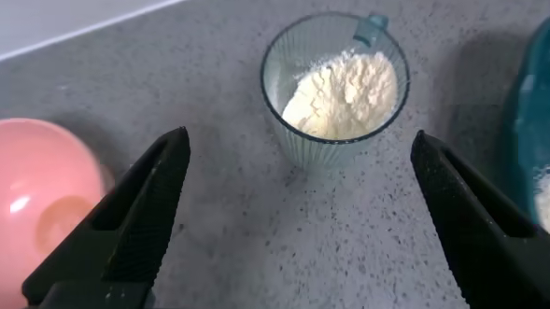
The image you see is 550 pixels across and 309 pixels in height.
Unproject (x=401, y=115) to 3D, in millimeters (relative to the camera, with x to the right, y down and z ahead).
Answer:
(113, -35, 268)

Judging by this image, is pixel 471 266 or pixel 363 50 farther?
pixel 363 50

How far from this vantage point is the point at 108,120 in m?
0.284

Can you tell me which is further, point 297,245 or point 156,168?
point 297,245

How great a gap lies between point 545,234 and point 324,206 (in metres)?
0.179

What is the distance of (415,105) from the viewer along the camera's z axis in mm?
269

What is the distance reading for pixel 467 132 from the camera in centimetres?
26.0

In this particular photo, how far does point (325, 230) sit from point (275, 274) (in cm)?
5.3

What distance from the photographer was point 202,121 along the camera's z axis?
278 mm

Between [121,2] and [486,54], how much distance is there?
36.0cm

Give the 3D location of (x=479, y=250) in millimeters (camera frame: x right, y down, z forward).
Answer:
(55, 26, 81)

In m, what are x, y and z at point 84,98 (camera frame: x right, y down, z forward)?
(-0.187, -0.055, 0.292)

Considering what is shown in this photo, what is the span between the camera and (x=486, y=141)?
0.256 m

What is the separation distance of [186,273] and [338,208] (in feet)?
0.440

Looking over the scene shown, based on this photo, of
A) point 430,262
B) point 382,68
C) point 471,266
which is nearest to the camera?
point 471,266

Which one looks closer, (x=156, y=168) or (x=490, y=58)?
(x=156, y=168)

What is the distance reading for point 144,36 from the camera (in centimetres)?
30.8

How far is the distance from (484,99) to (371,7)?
0.452 feet

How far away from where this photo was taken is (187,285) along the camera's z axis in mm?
240

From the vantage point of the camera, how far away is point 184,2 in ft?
1.040

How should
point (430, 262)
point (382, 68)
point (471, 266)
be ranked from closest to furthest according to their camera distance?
point (471, 266), point (382, 68), point (430, 262)

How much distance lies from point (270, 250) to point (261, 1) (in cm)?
24.6

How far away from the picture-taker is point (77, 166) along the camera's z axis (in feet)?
0.734
